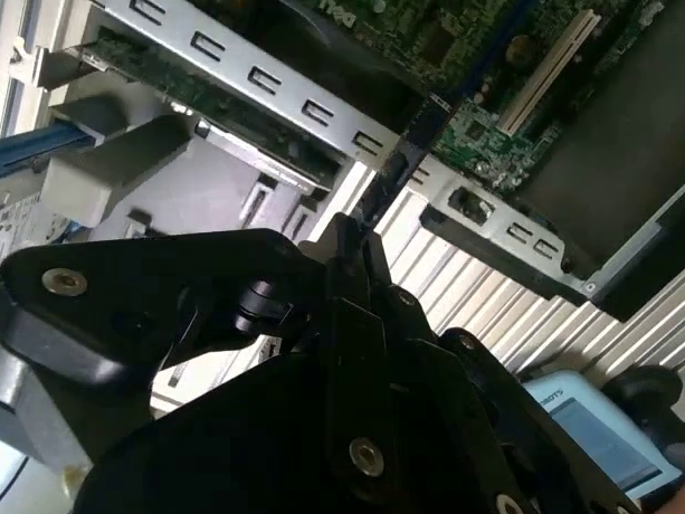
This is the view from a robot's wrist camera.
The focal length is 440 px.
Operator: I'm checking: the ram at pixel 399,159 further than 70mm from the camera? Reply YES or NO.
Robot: YES.
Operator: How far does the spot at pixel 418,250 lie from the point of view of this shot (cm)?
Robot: It's roughly 38.0cm from the lens.
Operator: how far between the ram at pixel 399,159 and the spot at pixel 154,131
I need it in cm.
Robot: About 23.1cm.
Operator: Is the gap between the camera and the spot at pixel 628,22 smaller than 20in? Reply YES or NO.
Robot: YES.
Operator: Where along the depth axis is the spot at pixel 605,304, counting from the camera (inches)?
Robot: Roughly 8.0in from the viewpoint.
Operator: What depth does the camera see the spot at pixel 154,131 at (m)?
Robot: The depth is 0.307m.
